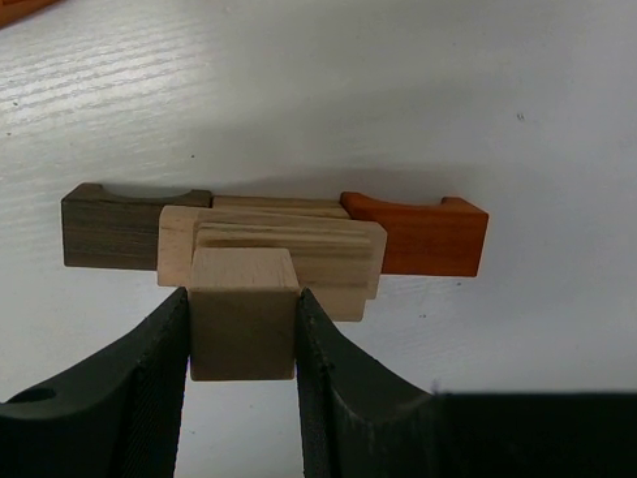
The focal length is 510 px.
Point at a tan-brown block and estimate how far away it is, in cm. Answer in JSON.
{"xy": [244, 292], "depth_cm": 13.5}
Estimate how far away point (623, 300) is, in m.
0.270
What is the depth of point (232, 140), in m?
0.230
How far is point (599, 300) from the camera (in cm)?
26.9
